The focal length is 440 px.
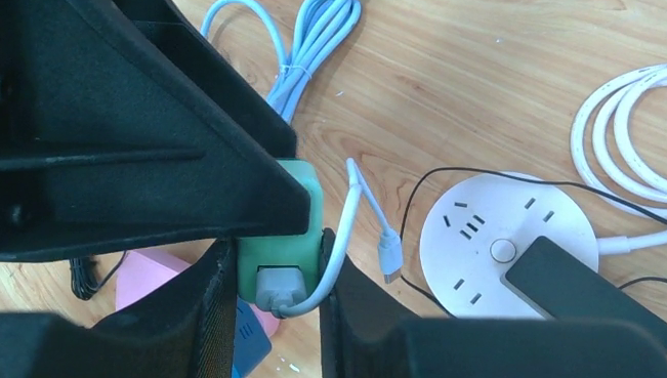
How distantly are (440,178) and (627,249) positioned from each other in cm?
11.9

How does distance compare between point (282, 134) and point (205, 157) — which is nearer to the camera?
point (205, 157)

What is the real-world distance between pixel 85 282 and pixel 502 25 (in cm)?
41.9

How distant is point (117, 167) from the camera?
10.5 cm

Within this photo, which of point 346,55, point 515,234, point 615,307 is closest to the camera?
point 615,307

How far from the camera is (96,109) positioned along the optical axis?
9.9 cm

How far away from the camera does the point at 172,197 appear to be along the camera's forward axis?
0.363ft

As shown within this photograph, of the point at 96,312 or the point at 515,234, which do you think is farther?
the point at 96,312

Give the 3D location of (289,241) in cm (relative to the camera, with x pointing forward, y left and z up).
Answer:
(12.3, 1.3, -1.5)

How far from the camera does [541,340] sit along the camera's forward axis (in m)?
0.035

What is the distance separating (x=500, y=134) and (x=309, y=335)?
0.203 metres

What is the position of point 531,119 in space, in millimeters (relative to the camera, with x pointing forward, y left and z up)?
(318, -138, 49)

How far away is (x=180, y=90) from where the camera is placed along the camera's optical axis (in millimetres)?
100

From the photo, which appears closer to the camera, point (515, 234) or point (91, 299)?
point (515, 234)

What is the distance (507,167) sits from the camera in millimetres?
316

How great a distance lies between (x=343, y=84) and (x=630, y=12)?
0.205 m

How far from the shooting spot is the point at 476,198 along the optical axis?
29.1 cm

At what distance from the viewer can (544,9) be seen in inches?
13.04

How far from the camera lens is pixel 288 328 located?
1.114ft

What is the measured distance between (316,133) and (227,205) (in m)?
0.258

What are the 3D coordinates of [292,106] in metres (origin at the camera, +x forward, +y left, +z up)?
(0.346, 0.033, 0.066)

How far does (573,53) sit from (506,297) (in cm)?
17.8

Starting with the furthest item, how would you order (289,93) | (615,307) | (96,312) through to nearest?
(96,312) > (289,93) > (615,307)
